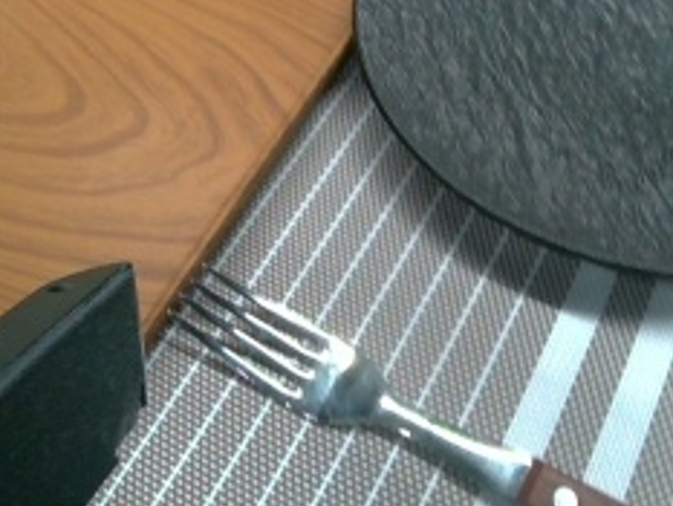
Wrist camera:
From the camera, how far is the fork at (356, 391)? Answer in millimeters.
Roughly 177 millimeters.
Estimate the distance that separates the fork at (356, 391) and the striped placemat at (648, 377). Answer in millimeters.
I'd say 83 millimeters.
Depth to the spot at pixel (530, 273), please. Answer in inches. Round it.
It's 7 inches away.
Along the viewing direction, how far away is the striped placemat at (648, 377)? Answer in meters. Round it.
Somewhere near 0.17 meters.
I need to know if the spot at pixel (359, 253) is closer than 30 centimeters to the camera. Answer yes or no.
Yes.
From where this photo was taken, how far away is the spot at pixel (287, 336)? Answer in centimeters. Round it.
19 centimeters from the camera.
